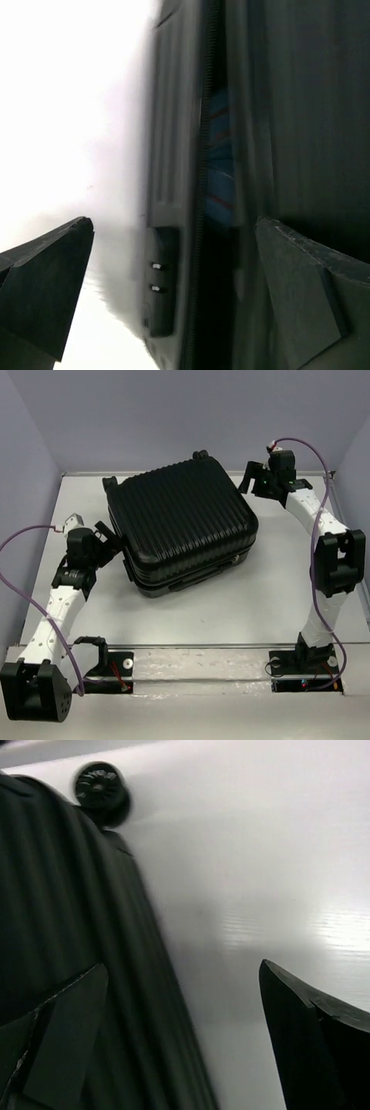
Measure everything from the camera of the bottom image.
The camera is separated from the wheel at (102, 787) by 312 millimetres.
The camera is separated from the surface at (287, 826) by 290 millimetres.
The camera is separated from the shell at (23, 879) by 147 millimetres.
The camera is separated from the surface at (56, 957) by 149 millimetres.
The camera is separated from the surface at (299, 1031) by 93 millimetres.
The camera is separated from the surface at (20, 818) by 158 millimetres.
